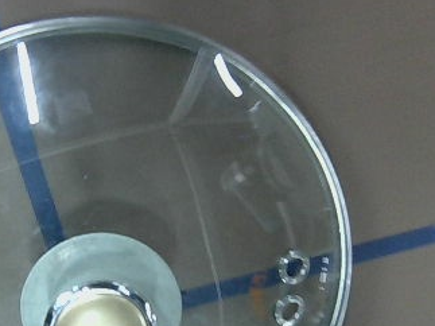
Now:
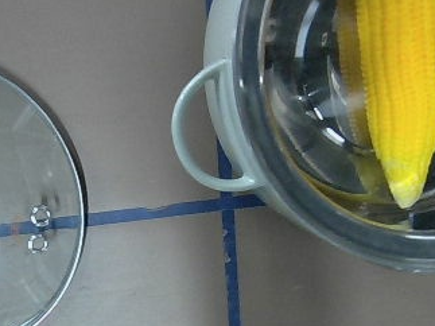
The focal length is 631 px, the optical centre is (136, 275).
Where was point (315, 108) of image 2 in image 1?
out of view
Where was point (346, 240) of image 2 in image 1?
out of view
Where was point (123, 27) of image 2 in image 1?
out of view
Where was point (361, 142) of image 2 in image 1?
out of view
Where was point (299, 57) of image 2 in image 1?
out of view
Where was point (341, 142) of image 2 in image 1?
out of view
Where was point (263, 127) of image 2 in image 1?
out of view
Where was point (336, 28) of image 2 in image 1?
out of view
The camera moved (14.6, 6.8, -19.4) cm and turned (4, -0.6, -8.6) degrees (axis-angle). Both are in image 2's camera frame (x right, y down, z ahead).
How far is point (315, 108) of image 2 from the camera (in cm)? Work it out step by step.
Same point in image 1: out of view, so can't triangulate
Estimated depth ≈ 42.6 cm
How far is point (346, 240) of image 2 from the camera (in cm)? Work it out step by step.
Same point in image 1: out of view, so can't triangulate
Estimated depth ≈ 35.2 cm
